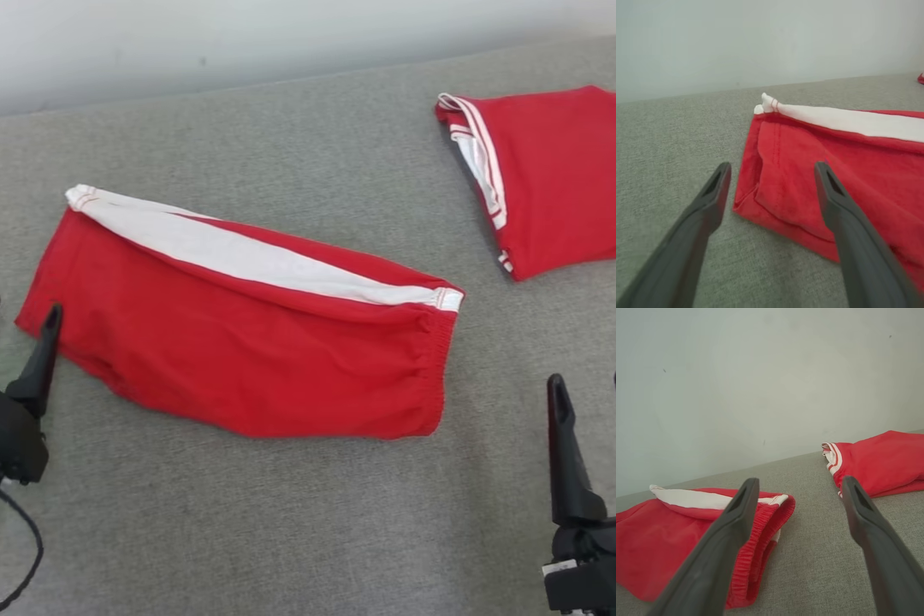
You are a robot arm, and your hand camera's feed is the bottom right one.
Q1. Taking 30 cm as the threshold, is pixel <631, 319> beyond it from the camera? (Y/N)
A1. Y

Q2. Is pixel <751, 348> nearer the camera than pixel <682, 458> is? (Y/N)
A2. Y

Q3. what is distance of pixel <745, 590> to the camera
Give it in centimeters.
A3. 16.4 cm

